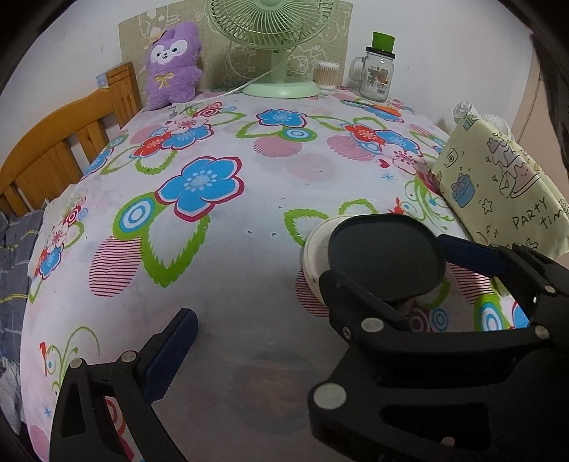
So how much further back is the spot at pixel (317, 138) than the spot at pixel (259, 394), then?
a. 15.2cm b. 4.4cm c. 8.2cm
a
Out of the spot at pixel (144, 234) and the spot at pixel (368, 116), which one is the farther away?
a. the spot at pixel (144, 234) b. the spot at pixel (368, 116)
b
Compare the depth of the container at (315, 248) and the spot at pixel (385, 278); which is closer to the camera?
a. the spot at pixel (385, 278) b. the container at (315, 248)
a
Is the spot at pixel (426, 188) at less than 10cm from the camera?
a. Yes b. No
b
Tell me the distance from the viewpoint to the spot at pixel (384, 277).
a. 10.1cm b. 14.8cm
a
